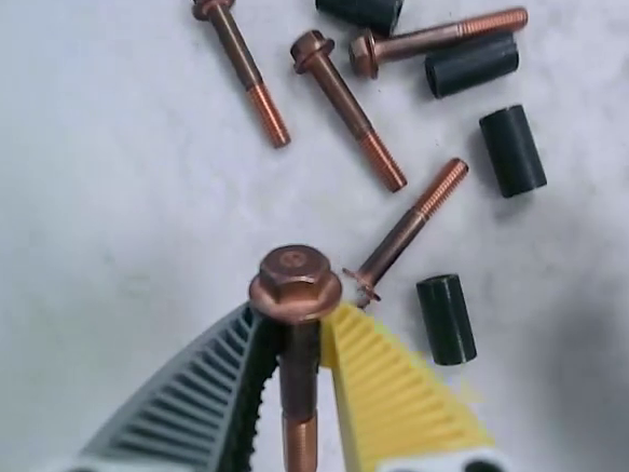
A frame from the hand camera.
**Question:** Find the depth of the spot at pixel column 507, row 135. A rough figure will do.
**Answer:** around 0.18 m

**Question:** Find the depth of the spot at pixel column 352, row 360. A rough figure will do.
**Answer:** around 0.11 m

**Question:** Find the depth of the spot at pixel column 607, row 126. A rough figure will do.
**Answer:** around 0.19 m

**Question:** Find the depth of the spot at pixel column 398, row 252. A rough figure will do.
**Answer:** around 0.20 m

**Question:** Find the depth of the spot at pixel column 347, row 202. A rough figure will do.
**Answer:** around 0.21 m

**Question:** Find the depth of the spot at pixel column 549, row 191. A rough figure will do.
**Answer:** around 0.20 m

